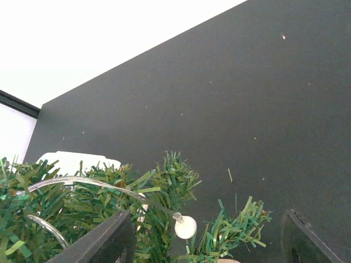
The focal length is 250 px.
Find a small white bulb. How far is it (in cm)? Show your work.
Pixel: (185, 227)
Endpoints: (184, 216), (184, 239)
Size in pixels = 239 - 216 = 23 px
Actual size ~ 1.5 cm
Distance from the camera = focal length * actual size / size in pixels = 250 * 1.5 / 23 = 16.3 cm
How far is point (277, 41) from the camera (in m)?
0.433
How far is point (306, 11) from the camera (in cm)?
42.6
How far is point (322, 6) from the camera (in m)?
0.414
